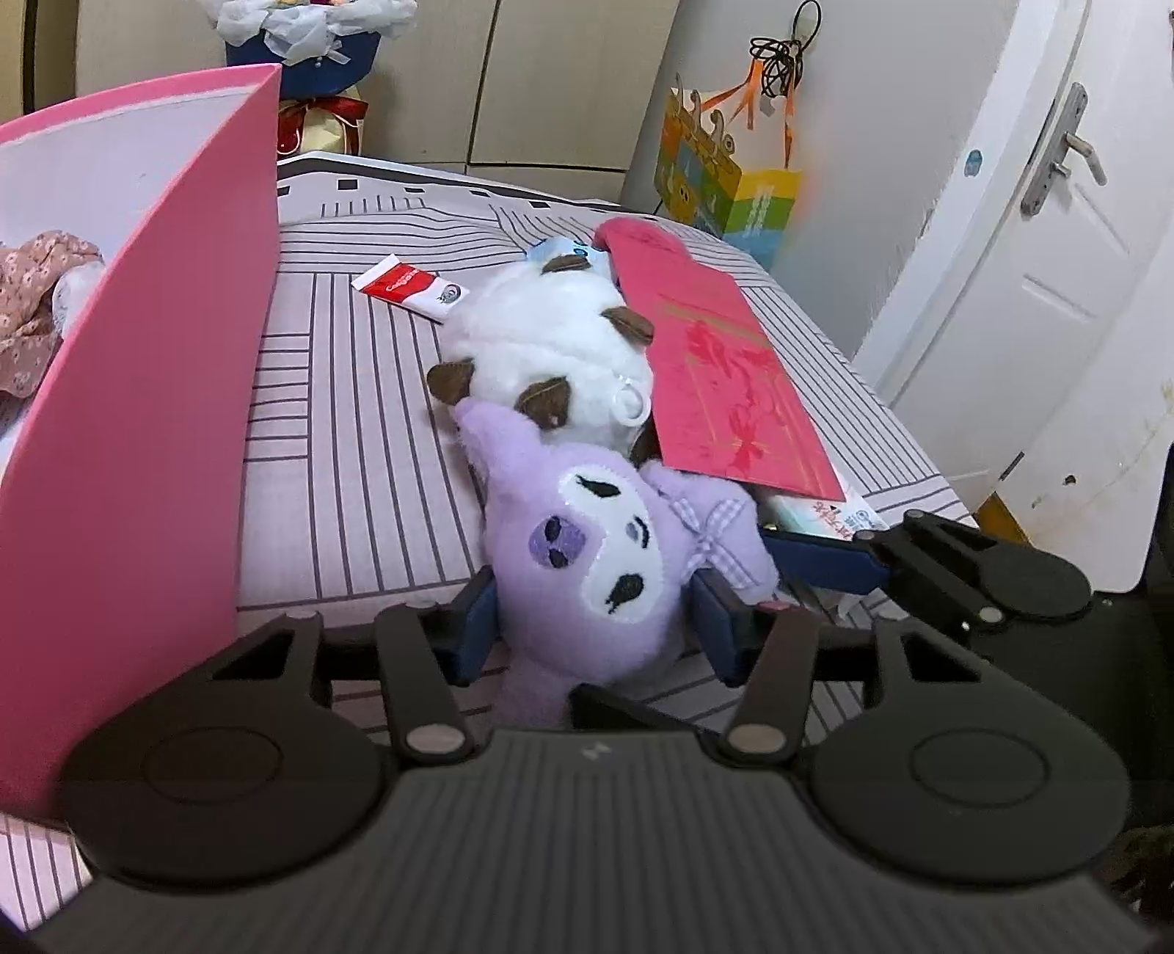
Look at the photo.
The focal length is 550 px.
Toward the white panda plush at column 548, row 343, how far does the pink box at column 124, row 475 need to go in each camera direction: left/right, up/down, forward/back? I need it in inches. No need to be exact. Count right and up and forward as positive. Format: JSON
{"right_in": 3, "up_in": 2, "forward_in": 4}
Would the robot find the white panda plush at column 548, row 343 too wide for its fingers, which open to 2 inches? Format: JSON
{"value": true}
